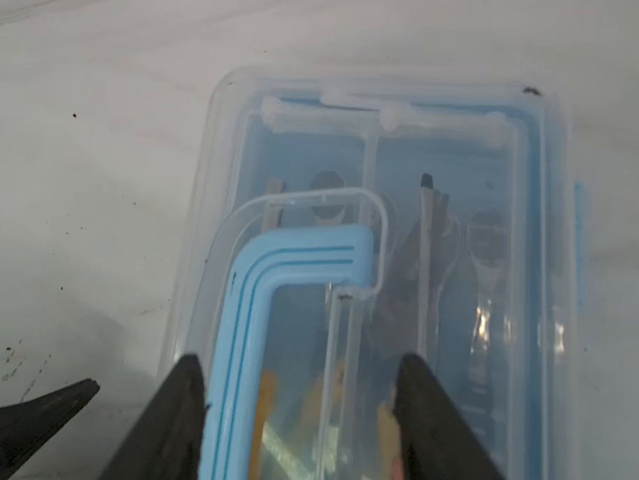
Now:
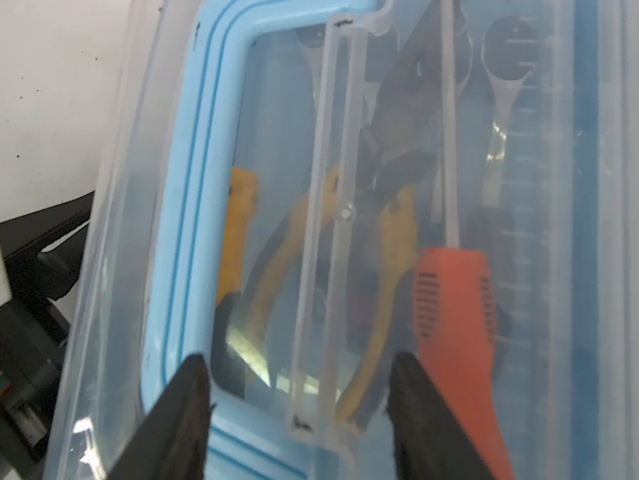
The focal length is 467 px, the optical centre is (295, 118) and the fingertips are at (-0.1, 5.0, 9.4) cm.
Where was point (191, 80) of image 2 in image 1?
[228, 320]
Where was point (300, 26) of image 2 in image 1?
[313, 282]
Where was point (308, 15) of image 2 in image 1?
[318, 276]
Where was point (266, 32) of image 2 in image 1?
[286, 284]
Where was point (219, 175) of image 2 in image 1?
[249, 399]
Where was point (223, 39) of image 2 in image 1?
[253, 288]
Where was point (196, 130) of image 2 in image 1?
[230, 365]
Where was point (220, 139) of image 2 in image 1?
[248, 375]
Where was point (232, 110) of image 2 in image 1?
[260, 346]
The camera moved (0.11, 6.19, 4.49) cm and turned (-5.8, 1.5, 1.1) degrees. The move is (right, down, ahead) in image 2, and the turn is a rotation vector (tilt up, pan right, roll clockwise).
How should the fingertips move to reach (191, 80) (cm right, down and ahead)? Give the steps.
In image 1: (228, 320)
Lens distortion: small, but non-square pixels can throw off triangulation
Depth ≈ 13.3 cm
Right of the camera = (x - centre x) · depth / focal length = (191 - 295) · 13.3 / 467 = -3.0 cm
Down from the camera = (y - centre y) · depth / focal length = (80 - 118) · 13.3 / 467 = -1.1 cm
Offset = (right, down, depth) - fingertips = (-3.0, -1.1, 13.3) - (-0.1, 5.0, 9.4) = (-2.9, -6.1, 3.9) cm
If I closed now, would that point be between the fingertips? no
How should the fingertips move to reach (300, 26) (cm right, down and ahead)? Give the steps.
In image 1: (313, 282)
Lens distortion: small, but non-square pixels can throw off triangulation
Depth ≈ 13.0 cm
Right of the camera ≈ 0.2 cm
Down from the camera ≈ -2.4 cm
Offset = (right, down, depth) - fingertips = (0.2, -2.4, 13.0) - (-0.1, 5.0, 9.4) = (0.3, -7.4, 3.6) cm
If I closed now, would that point be between the fingertips? no
